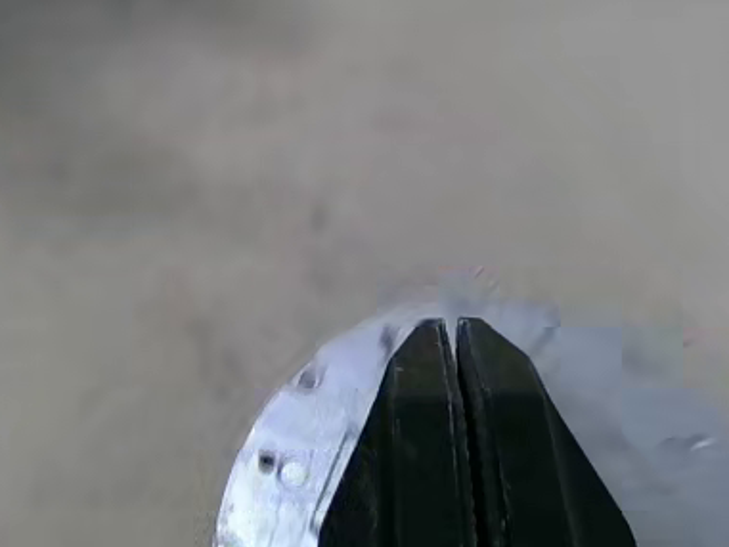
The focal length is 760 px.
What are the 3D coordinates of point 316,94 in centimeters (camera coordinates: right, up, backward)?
(-1.3, 4.9, -20.4)

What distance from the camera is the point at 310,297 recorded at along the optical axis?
17.6cm

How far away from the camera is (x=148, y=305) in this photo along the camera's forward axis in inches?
6.90

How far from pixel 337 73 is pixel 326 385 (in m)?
0.12

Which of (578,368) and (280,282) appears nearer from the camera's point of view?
(578,368)

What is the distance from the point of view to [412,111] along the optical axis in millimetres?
202

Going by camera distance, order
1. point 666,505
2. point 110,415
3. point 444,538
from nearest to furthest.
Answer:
point 444,538 → point 666,505 → point 110,415

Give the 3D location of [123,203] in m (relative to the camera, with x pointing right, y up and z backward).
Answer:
(-0.061, 0.018, -0.189)

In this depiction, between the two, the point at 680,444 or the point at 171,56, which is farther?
the point at 171,56

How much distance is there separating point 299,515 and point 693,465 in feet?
0.18

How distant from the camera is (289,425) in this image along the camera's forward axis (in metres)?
0.11

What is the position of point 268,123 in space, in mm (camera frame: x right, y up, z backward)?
(-26, 40, -200)

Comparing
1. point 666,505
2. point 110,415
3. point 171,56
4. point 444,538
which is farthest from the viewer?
point 171,56

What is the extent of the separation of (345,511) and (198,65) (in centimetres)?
16.5

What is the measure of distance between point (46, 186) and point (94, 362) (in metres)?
0.05

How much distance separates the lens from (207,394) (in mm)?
162

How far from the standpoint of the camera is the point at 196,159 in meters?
0.19

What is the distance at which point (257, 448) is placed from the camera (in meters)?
0.11

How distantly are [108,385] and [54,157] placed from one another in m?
0.07

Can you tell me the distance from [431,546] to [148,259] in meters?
0.13

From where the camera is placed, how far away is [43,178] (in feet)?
0.63

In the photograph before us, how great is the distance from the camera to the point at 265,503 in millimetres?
107

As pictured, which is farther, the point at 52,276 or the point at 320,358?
the point at 52,276
